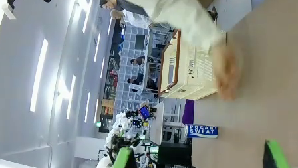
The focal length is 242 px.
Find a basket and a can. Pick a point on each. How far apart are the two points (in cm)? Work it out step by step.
Basket: pixel (198, 81), depth ≈ 91.5 cm
Can: pixel (202, 131), depth ≈ 97.1 cm
Difference across the image ≈ 20.8 cm
Depth difference = 97.1 - 91.5 = 5.6 cm
Distance = √(difference across the image² + depth difference²) = √(20.8² + 5.6²) = 21.5 cm
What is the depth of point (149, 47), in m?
5.764
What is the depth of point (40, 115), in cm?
312.4
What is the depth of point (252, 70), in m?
0.756
